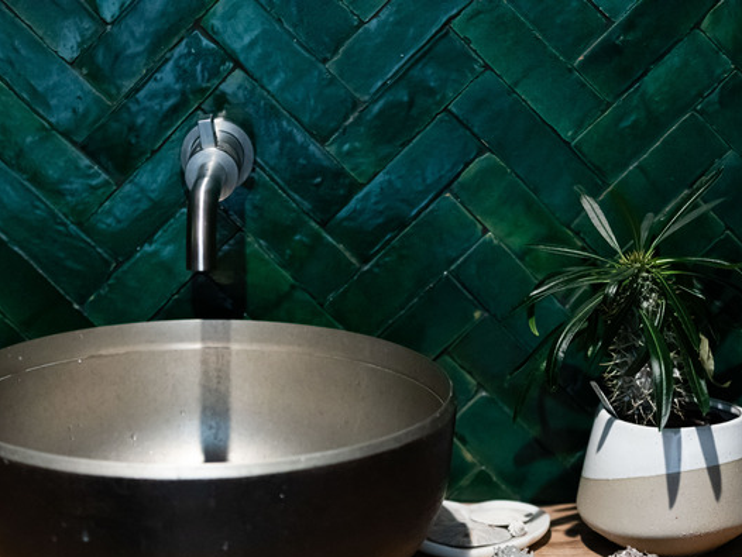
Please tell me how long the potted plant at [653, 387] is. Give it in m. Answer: 0.28 m
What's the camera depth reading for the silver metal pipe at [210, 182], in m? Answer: 1.46 m
